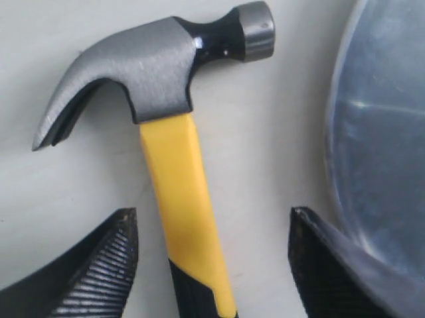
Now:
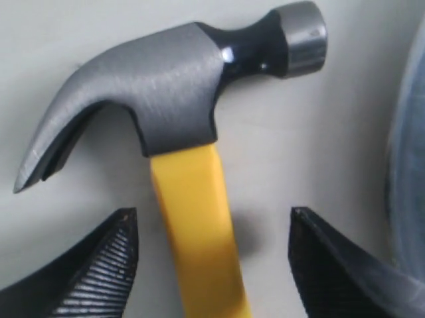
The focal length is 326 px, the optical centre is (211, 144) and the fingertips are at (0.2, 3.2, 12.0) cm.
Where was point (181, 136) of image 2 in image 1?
[164, 106]
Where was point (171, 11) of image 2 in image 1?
[155, 9]
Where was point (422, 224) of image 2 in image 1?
[357, 184]
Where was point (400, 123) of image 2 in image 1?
[334, 94]
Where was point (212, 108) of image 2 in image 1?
[188, 84]
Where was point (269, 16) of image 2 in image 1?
[231, 12]
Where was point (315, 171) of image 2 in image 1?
[272, 140]
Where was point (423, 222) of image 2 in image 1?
[358, 180]
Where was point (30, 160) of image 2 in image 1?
[45, 124]
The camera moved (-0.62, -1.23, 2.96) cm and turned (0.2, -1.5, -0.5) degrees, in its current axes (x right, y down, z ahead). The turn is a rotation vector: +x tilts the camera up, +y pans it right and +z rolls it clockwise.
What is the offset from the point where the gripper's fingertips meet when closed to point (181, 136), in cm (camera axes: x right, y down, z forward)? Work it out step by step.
Same point in image 1: (164, 106)
Lens distortion: small
Corrected for the turn = (164, 106) rotated by (-0.2, 1.5, 0.5) degrees = (173, 107)
Parallax in y = 107 − 136 = -29 px
Pixels from centre = 107 − 144 = -37 px
Depth = (focal length × move down − pixels from centre × move ahead) / parallax = (326 × (-1.23) − (-37) × 2.96) / (-29) = (-400.98 − (-109.52)) / (-29) = -291.46 / (-29) = 10.1 cm
Right of the camera = (x − centre x) × depth / focal length = (181 − 211) × 10.1 / 326 = -0.9 cm
Down from the camera = (y − centre y) × depth / focal length = (136 − 144) × 10.1 / 326 = -0.2 cm
Offset = (right, down, depth) − fingertips = (-0.9, -0.2, 10.1) − (0.2, 3.2, 12.0) = (-1.1, -3.4, -1.9) cm
Between the fingers? no
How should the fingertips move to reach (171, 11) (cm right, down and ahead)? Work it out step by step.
Same point in image 1: (155, 9)
Lens distortion: small
Corrected for the turn = (155, 9) rotated by (-0.2, 1.5, 0.5) degrees = (165, 10)
Parallax in x = 165 − 171 = -6 px, too small to triangulate
Depth by eye ≈ 12.0 cm
Right of the camera = (x − centre x) × depth / focal length = (171 − 211) × 12.0 / 326 = -1.5 cm
Down from the camera = (y − centre y) × depth / focal length = (11 − 144) × 12.0 / 326 = -4.9 cm
Offset = (right, down, depth) − fingertips = (-1.5, -4.9, 12.0) − (0.2, 3.2, 12.0) = (-1.7, -8.1, 0.0) cm
Between the fingers? no
